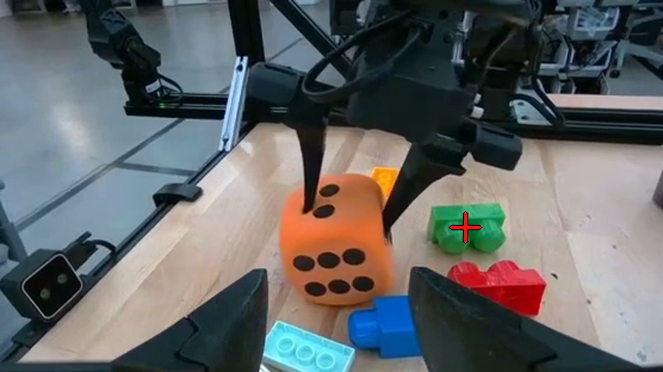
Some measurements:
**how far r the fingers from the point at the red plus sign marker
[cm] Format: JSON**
{"result_cm": 28.2}

